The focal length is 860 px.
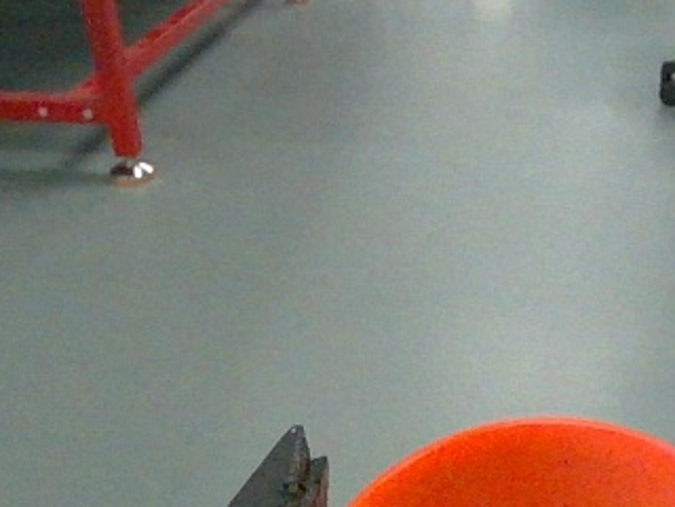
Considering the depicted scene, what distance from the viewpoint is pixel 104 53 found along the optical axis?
1.440 meters

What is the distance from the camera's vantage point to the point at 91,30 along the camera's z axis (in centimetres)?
142.0

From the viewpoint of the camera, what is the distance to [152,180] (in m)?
1.543

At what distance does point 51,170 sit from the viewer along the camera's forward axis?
1.593 m

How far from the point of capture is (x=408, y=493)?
0.233 ft

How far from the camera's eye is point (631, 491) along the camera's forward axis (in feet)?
0.218

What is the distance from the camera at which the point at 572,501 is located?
0.067m
